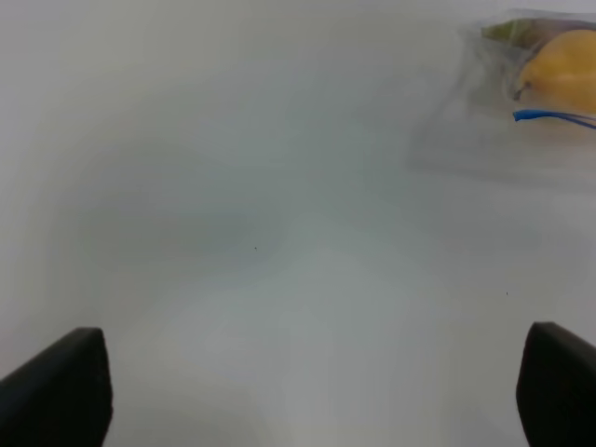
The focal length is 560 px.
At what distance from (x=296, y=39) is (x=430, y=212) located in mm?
240

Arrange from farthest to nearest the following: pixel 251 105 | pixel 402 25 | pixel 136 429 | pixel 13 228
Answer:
pixel 402 25, pixel 251 105, pixel 13 228, pixel 136 429

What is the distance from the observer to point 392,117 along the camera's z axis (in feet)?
1.630

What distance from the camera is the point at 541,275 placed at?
0.402 metres

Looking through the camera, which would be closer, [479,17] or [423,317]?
[423,317]

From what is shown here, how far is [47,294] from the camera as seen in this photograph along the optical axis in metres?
0.376

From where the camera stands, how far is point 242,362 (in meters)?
0.353

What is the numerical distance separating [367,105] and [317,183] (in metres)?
0.106

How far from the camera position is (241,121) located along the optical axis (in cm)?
48.6

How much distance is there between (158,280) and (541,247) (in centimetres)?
27.6

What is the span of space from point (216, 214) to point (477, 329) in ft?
0.660

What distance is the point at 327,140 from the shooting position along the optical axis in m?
0.477

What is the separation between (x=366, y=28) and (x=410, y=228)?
25.5cm

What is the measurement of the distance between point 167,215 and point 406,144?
206mm

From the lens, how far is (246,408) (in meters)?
0.336

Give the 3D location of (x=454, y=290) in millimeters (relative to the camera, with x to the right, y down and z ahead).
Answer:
(105, 44, 391)

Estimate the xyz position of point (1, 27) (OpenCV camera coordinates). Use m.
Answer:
(-0.293, -0.194, 0.552)

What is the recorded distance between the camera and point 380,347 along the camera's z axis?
1.190ft

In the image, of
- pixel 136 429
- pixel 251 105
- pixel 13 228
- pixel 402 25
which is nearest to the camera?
pixel 136 429

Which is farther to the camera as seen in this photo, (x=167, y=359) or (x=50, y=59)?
(x=50, y=59)

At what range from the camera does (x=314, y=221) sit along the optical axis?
42.3 centimetres

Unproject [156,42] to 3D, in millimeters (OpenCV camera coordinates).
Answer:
(-141, -178, 548)

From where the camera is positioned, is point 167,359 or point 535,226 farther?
point 535,226
